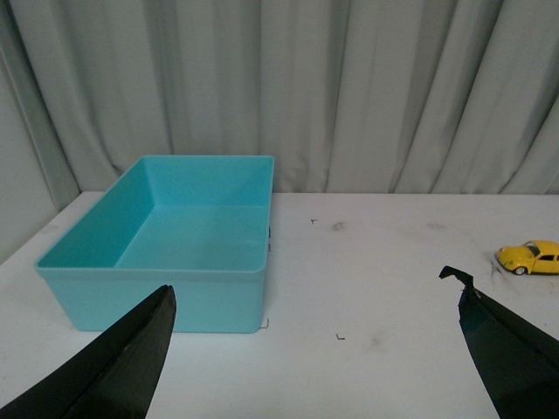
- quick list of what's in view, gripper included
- teal bin, yellow toy car, white table, grey curtain, black gripper fingers
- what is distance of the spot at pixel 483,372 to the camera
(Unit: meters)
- 0.090 meters
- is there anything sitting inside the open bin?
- no, looks empty
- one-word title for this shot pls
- Tabletop
